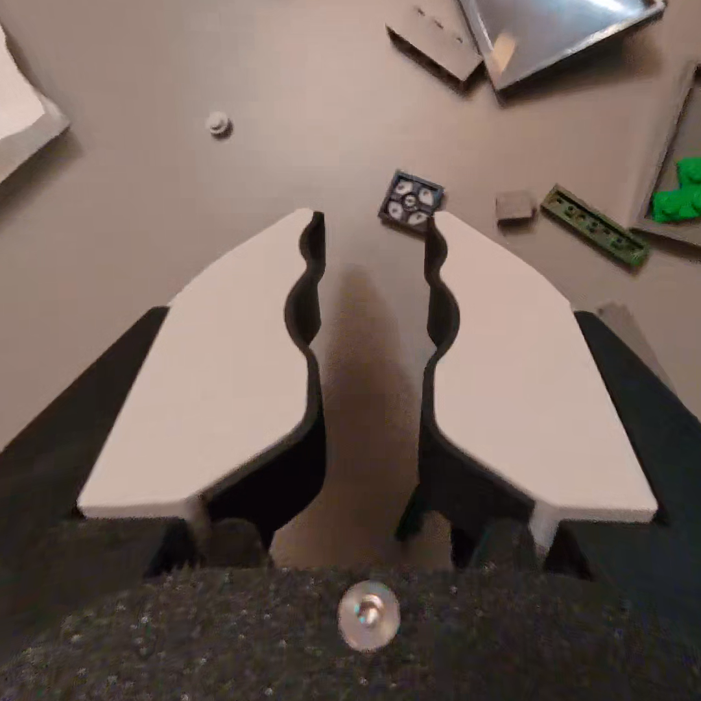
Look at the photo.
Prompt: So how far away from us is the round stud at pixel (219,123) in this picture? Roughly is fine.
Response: around 17 centimeters

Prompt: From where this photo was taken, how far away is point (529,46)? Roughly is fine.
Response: around 14 centimeters

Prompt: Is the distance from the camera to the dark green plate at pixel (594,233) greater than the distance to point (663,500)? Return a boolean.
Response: true

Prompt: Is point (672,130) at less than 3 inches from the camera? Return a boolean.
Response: false

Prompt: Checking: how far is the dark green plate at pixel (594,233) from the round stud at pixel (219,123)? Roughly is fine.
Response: around 12 centimeters

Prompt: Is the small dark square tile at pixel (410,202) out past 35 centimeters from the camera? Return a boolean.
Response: false

